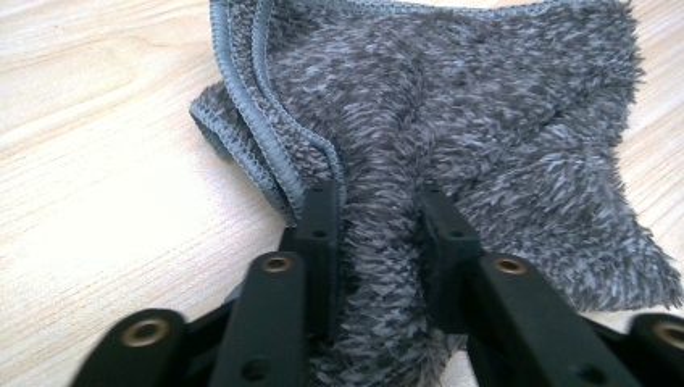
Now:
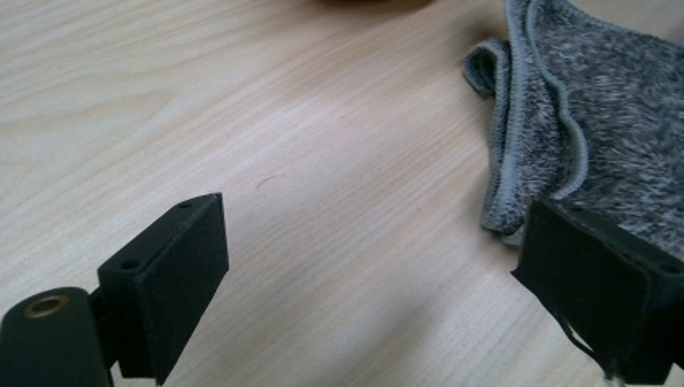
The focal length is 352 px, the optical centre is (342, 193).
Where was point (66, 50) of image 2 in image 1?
out of view
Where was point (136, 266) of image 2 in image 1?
on the gripper
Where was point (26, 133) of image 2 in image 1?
out of view
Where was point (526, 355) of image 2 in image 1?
out of view
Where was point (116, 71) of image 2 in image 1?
out of view
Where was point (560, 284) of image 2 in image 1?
on the gripper
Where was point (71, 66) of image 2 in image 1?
out of view
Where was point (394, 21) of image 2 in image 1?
out of view
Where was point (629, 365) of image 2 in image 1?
on the gripper
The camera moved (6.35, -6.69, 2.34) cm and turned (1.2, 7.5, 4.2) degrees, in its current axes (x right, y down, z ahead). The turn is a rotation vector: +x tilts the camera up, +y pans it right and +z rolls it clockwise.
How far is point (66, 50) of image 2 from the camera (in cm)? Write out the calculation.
Match in image 1: out of view, so can't triangulate
Estimated depth ≈ 15.4 cm
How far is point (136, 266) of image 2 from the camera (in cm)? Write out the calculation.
Match in image 1: it moves with the camera, so can't triangulate
Estimated depth ≈ 6.2 cm
